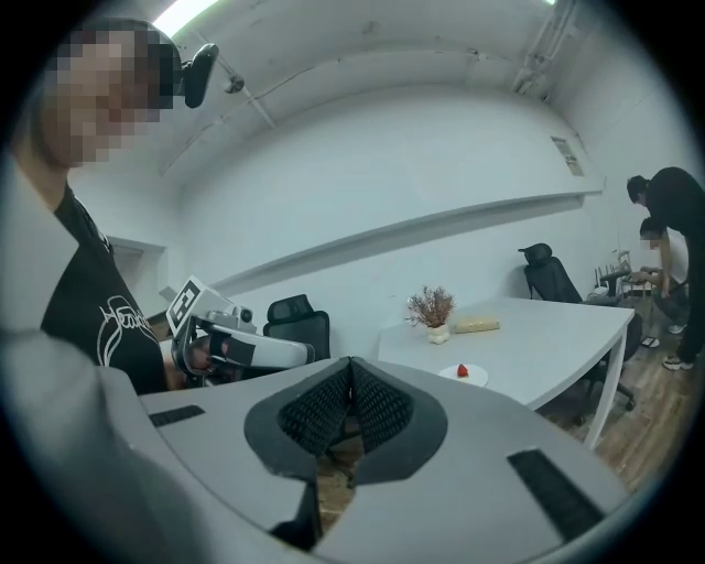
Q: From where the camera stands, is the strawberry at 463,371 or point 273,259 closer?
A: the strawberry at 463,371
Q: Report the depth value at point 452,267.
A: 1.18 m
Q: Tell me the distance from the viewpoint to point 229,194.
A: 1.41 m
Q: Say the depth of point 434,171.
A: 1.08 m
